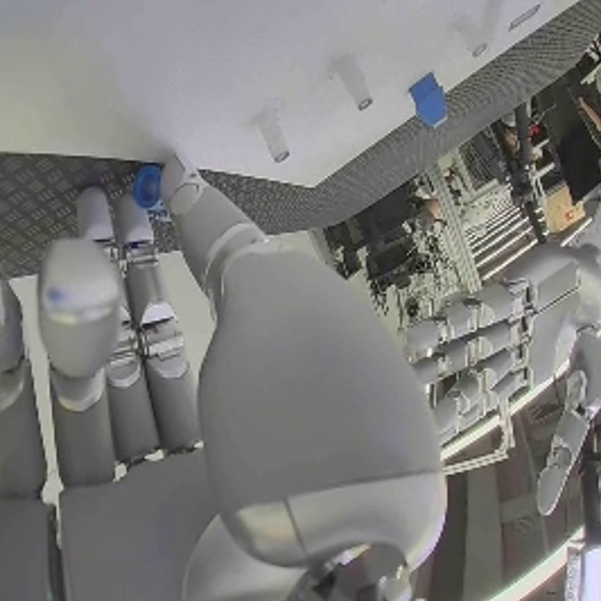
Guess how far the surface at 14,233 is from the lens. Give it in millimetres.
97

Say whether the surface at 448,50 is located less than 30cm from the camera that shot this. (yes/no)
yes

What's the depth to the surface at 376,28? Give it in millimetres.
111

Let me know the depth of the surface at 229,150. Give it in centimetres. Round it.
15

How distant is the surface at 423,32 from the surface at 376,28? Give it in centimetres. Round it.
4

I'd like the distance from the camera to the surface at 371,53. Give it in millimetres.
128

